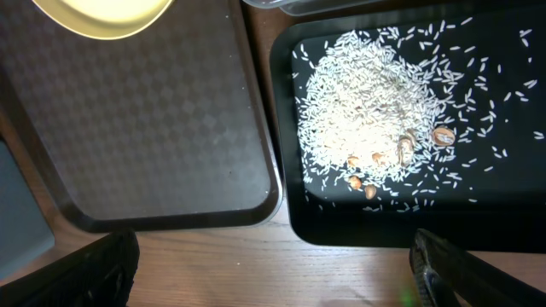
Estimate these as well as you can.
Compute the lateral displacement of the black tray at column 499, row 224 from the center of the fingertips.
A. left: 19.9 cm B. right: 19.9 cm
B. right: 19.9 cm
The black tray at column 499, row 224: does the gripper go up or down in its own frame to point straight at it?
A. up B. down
B. down
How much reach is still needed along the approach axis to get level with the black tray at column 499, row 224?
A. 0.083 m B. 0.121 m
B. 0.121 m
